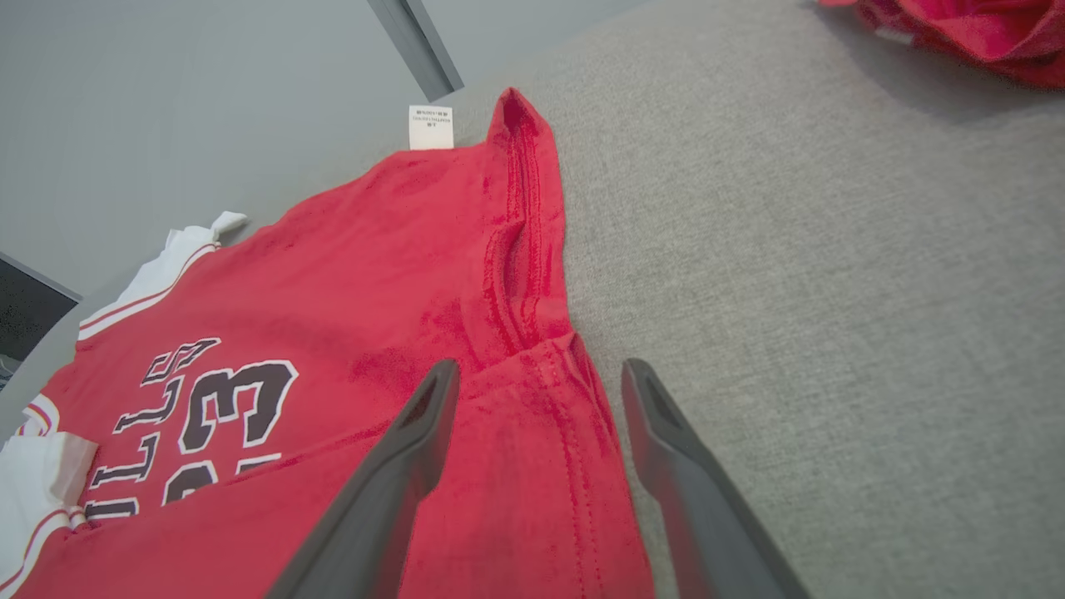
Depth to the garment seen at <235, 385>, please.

20.2 centimeters

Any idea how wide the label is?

2.4 centimeters

